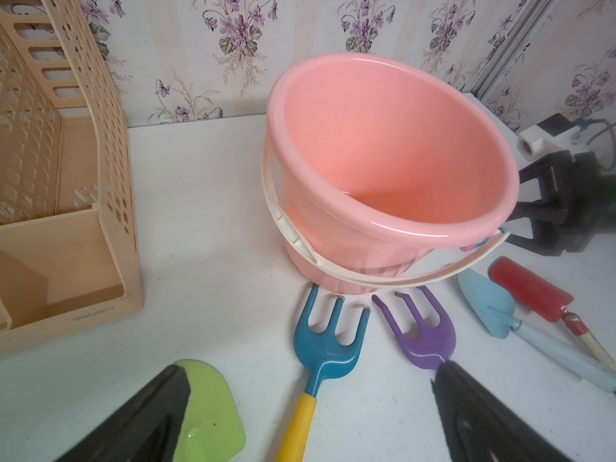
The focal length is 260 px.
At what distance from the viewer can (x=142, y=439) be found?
0.237 feet

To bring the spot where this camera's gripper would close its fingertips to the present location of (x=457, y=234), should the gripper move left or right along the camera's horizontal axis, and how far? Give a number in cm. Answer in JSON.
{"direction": "right", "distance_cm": 9.4}

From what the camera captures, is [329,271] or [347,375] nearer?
[329,271]

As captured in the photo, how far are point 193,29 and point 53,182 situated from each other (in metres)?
0.271

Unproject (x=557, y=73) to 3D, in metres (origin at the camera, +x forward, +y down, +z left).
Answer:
(0.586, -0.342, -0.580)

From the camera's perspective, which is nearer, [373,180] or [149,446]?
[149,446]

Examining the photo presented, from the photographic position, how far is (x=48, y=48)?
33.2cm

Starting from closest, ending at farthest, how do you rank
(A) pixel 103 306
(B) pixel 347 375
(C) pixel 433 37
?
(A) pixel 103 306 < (B) pixel 347 375 < (C) pixel 433 37

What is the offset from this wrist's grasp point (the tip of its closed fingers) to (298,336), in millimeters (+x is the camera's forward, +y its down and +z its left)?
(181, 56, 12)

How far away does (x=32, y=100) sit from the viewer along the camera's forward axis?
0.324 metres

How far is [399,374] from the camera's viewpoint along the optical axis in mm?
290

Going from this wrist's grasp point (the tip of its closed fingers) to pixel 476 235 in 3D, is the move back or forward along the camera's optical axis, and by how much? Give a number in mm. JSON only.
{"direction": "forward", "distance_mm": 74}

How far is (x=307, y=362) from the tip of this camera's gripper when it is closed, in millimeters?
188

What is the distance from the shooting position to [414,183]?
32.7cm

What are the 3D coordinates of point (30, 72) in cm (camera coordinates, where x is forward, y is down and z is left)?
(33.2, -18.8, 35.0)

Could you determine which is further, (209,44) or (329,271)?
(209,44)

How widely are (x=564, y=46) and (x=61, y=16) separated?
891mm

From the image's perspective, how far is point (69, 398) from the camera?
0.770 feet

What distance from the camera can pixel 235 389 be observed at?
0.258 m

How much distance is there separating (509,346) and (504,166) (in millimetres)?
242

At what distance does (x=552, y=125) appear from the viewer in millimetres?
306

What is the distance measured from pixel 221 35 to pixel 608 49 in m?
0.756

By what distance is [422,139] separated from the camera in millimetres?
295

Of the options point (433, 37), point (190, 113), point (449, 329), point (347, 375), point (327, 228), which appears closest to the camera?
point (327, 228)

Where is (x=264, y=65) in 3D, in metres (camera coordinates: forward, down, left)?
(0.453, -0.272, 0.076)

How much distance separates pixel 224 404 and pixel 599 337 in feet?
1.649

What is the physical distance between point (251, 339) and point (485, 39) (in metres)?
0.802
